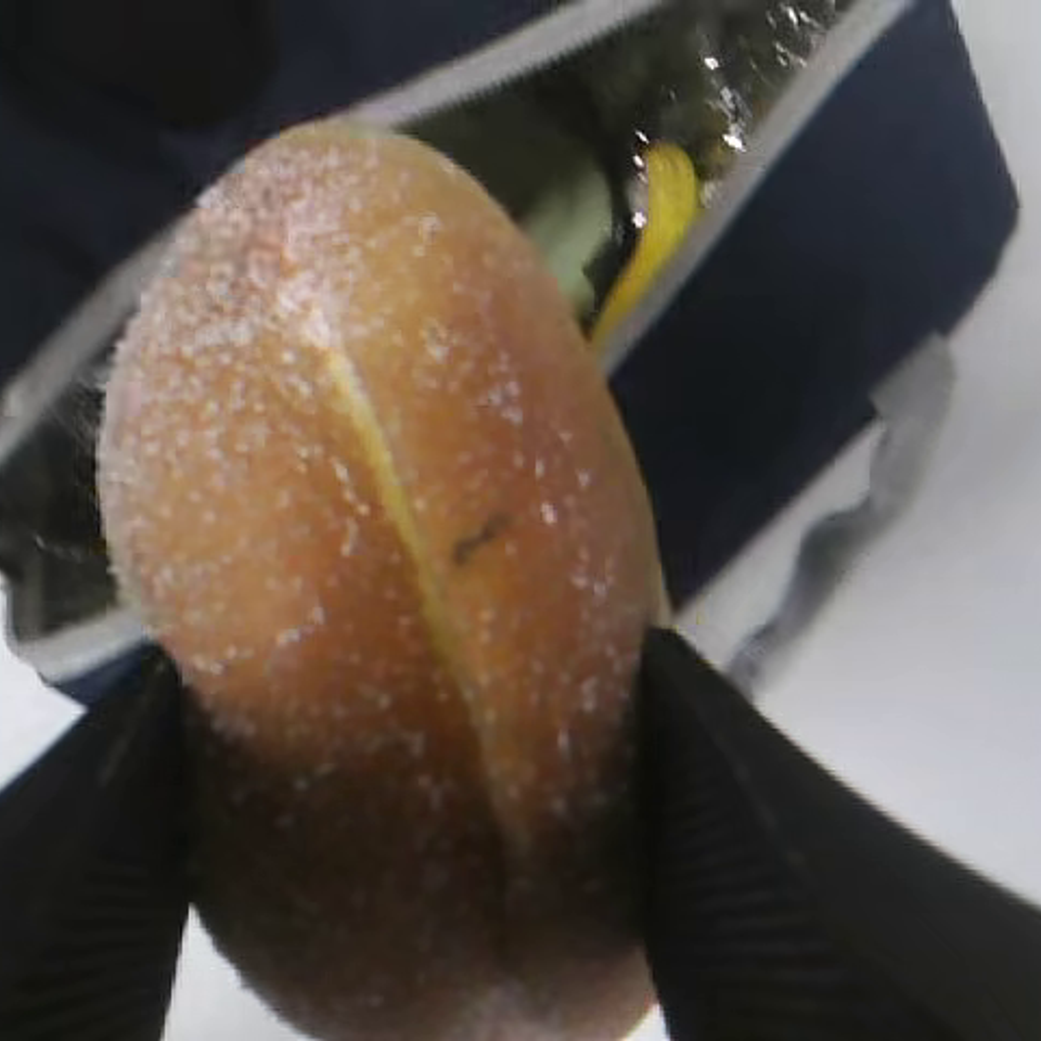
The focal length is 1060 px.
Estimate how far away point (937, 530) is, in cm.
34.3
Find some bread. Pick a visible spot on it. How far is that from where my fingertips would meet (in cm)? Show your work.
Where the fingertips would meet: at (413, 703), depth ≈ 12.1 cm
Bread: at (387, 567), depth ≈ 9.4 cm
Ahead = object depth − fingertip depth = 9.4 − 12.1 = -2.7 cm
Right of the fingertips ≈ -0.2 cm
Down from the fingertips ≈ -1.8 cm
Straight-line distance = √(ahead² + right² + down²) = √((-2.7)² + (-0.2)² + (-1.8)²) = 3.3 cm
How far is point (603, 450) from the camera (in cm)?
10.9
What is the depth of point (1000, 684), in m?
0.33
